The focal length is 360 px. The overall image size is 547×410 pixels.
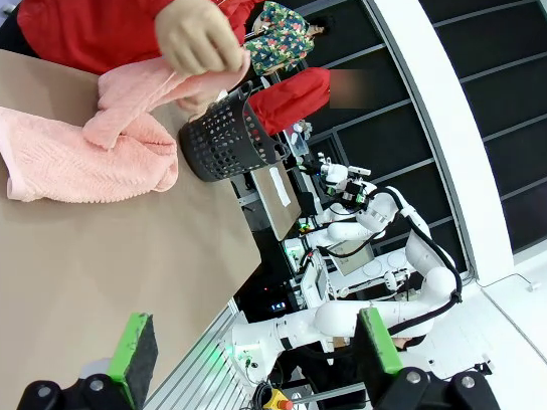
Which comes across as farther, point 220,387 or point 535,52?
point 535,52

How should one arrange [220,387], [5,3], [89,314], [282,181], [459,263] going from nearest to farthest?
1. [89,314]
2. [220,387]
3. [5,3]
4. [282,181]
5. [459,263]

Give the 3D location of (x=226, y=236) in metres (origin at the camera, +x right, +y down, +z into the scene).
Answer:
(-0.135, 0.091, 1.047)

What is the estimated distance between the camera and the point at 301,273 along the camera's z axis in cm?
227.4

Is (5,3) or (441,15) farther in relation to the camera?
(441,15)

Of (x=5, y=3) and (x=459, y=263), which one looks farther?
(x=459, y=263)

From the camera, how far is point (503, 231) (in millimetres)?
4357

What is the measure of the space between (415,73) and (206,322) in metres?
4.43

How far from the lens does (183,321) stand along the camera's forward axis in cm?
67.3

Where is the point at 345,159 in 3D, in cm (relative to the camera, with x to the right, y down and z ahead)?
(97.5, -62.1, 486.4)

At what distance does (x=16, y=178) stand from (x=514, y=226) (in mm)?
5434

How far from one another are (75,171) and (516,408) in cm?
352.0

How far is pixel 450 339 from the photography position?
3.74m

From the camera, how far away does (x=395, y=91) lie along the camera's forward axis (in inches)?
180.66

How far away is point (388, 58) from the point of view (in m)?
4.51

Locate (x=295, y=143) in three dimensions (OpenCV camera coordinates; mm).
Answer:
(256, -726, 4245)

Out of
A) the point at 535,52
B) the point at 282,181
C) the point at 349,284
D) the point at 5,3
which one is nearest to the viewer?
the point at 5,3

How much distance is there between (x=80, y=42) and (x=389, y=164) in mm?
4633

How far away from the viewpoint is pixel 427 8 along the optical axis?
13.005 ft

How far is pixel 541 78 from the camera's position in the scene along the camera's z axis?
3834 millimetres

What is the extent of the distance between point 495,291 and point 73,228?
5.07 meters

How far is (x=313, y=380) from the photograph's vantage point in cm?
239.6

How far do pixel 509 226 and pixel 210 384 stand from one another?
4896 millimetres
